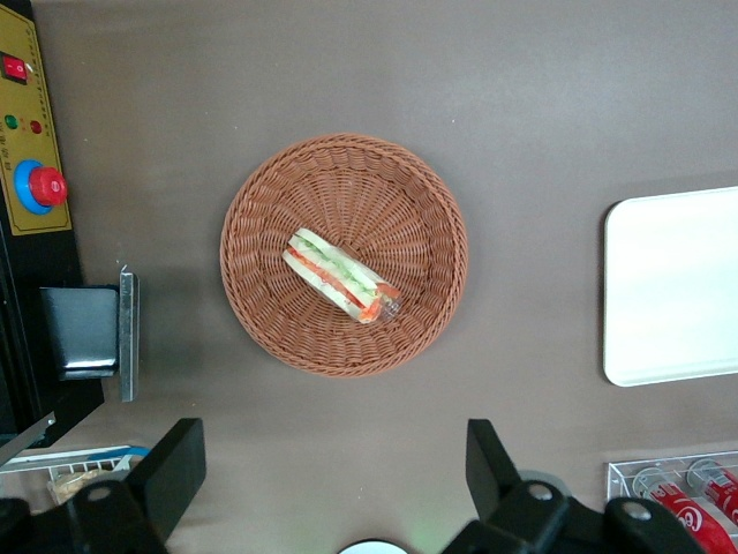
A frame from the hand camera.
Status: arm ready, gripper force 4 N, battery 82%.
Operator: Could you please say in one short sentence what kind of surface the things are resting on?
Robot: They are resting on a smooth, plain grey surface.
Operator: So how far is the tray near 675,283 from the sandwich near 340,275, in m? A rough figure will do.
Robot: Straight line: 0.46 meters.
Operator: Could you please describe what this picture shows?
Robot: A wrapped sandwich lies in a round brown wicker basket, with a white tray to the right, red cans at the lower right, and a black machine with a yellow control panel on the left.
Operator: Estimate depth: the surface at 617,324. Measure in m. A rough figure will do.
Robot: 0.61 meters, roughly.
Operator: What's the depth to the sandwich near 340,275, in m? A rough figure will do.
Robot: About 0.49 meters from the camera.
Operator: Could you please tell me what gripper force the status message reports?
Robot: 4 N
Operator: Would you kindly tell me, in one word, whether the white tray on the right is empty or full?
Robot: Empty
Operator: What's the range from the camera to the tray near 675,283, in m? A rough figure will do.
Robot: It's about 0.61 meters away.
